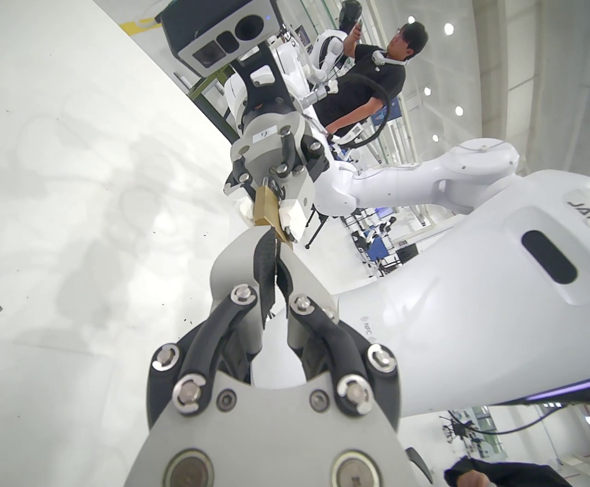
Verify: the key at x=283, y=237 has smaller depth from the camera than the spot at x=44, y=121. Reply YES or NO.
YES
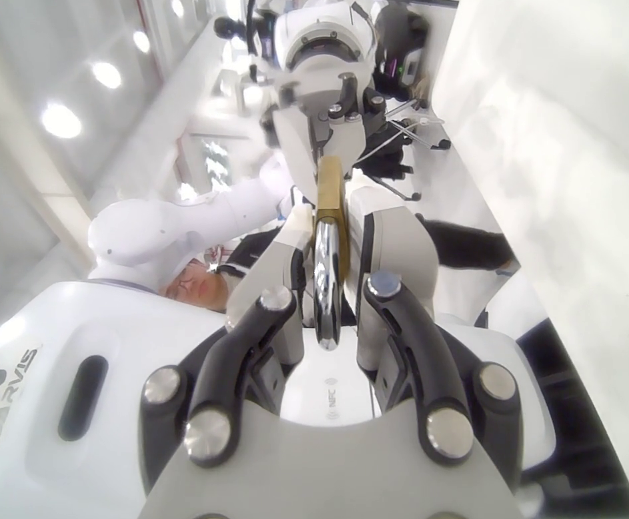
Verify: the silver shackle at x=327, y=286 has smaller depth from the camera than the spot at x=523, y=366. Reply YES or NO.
YES
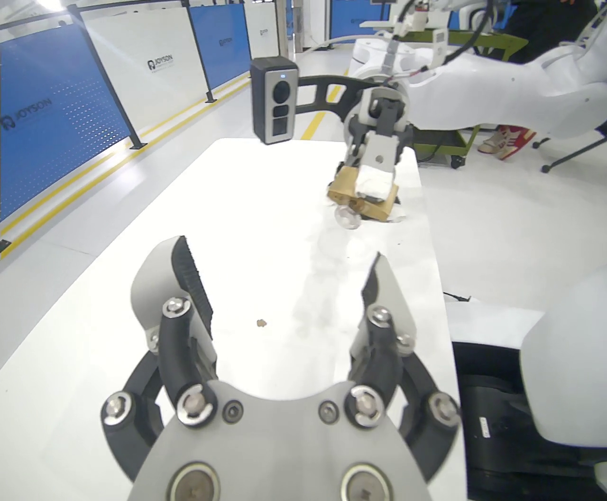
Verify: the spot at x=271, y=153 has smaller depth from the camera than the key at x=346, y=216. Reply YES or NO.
NO
